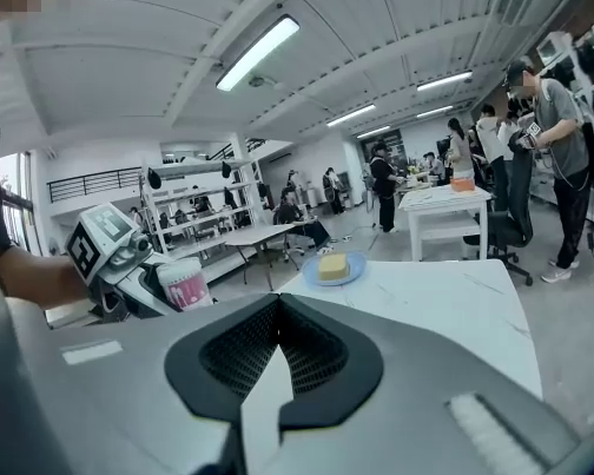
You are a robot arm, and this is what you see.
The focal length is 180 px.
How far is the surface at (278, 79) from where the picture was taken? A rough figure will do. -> about 85 inches
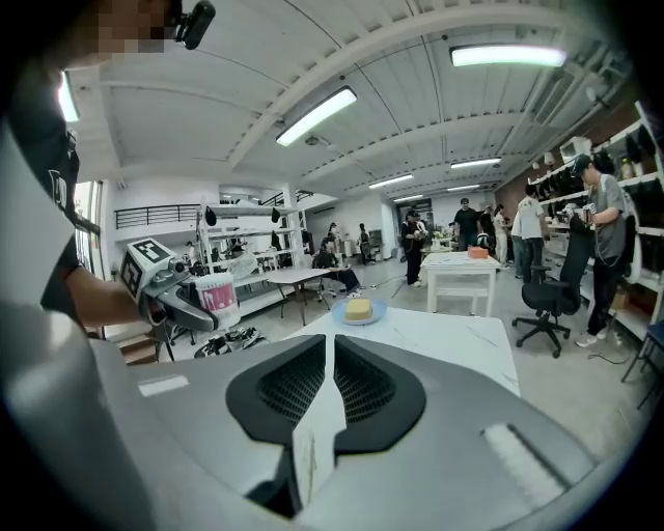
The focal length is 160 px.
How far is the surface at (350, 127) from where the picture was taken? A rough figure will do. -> about 84 inches
